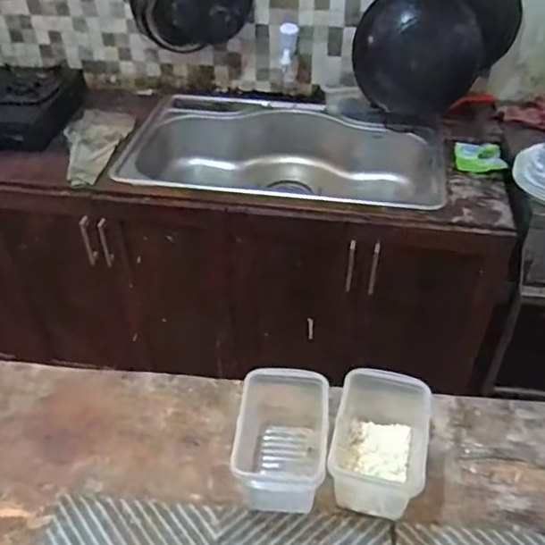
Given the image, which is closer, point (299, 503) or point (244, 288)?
point (299, 503)

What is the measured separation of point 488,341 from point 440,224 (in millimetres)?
397

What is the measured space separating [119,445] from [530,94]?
1.507m

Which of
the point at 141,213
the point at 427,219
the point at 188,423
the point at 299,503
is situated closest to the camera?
the point at 299,503

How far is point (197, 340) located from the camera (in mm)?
1643

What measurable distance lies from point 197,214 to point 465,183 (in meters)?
0.652

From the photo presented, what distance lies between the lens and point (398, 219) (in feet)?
4.275

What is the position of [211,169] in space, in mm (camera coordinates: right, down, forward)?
(-188, -317, 1791)

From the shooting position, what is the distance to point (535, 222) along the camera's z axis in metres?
1.297

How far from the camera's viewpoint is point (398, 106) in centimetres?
160.1

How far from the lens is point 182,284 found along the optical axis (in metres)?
1.557

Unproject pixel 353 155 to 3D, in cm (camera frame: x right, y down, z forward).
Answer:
(23.7, -34.4, 170.9)

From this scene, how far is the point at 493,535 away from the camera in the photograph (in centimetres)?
66.6

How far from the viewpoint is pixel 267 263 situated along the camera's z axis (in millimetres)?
1480

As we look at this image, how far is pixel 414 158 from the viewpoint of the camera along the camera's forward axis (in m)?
1.652

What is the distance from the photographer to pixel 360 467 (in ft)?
2.382

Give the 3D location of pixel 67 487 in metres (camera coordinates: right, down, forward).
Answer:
(-0.253, 0.265, 0.719)

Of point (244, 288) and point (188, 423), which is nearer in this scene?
point (188, 423)

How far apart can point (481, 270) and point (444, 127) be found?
1.523 feet

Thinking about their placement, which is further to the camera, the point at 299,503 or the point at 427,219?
the point at 427,219

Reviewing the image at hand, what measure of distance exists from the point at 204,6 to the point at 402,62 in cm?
54.8

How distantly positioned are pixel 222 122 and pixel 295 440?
116.5cm

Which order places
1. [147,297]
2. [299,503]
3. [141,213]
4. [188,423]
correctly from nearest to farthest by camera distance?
1. [299,503]
2. [188,423]
3. [141,213]
4. [147,297]
